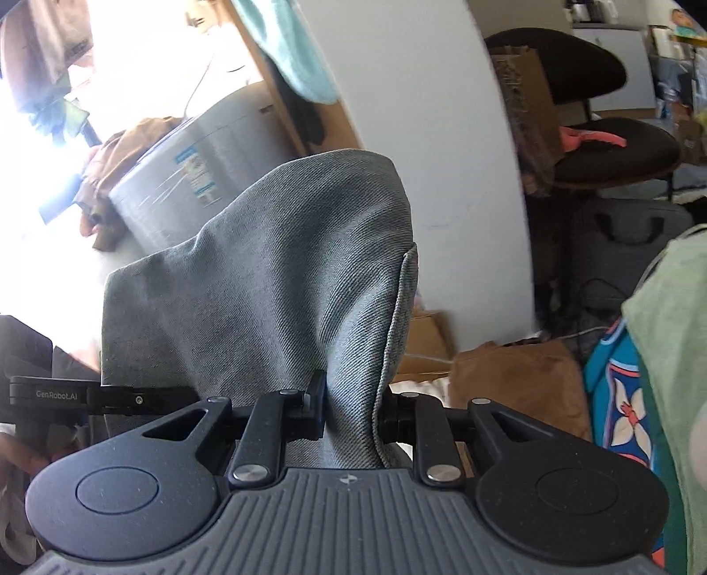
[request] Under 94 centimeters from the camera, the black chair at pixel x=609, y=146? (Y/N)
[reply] Y
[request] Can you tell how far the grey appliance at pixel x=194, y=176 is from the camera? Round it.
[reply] around 66 centimeters
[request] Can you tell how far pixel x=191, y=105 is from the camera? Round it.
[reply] around 91 centimeters
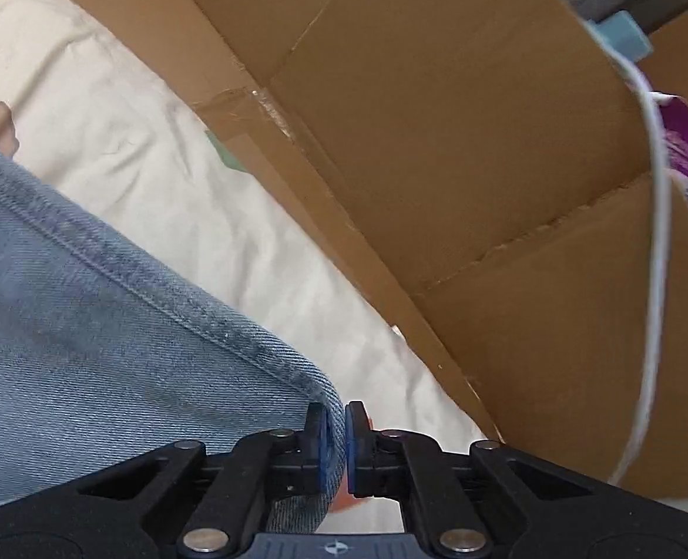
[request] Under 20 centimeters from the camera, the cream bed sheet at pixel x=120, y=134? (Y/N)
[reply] N
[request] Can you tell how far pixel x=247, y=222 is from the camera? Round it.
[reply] around 27 centimeters
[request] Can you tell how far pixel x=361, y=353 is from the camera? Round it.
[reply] around 28 centimeters
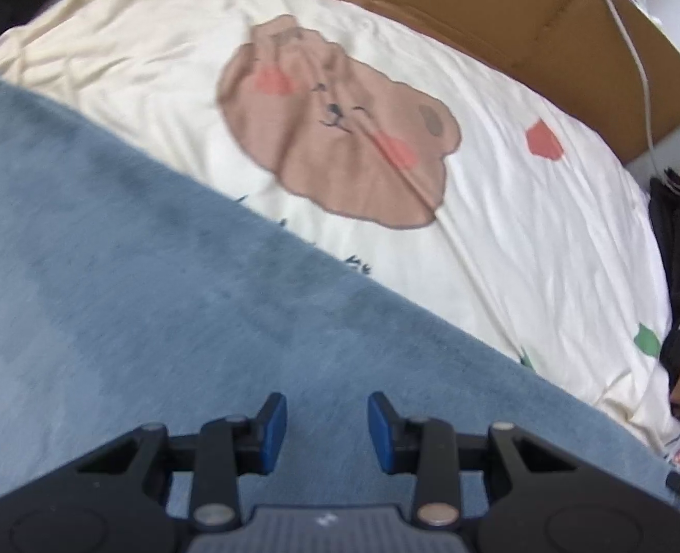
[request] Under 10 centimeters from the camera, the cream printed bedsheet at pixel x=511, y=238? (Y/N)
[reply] N
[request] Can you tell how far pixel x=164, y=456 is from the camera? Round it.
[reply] around 8 centimeters
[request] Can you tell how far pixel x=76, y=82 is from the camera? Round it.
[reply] around 23 centimeters
